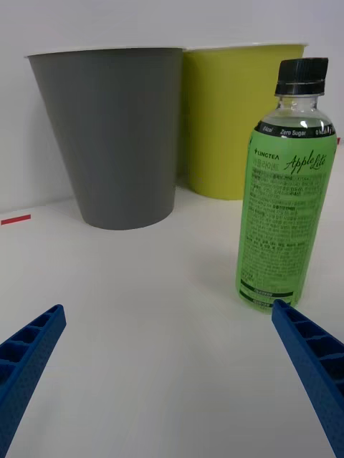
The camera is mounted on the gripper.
The width of the bottle is 6.1cm.
From one end to the other, the bottle is roughly 19.8cm.
From where the picture was taken, the bottle is about 20.5cm away.
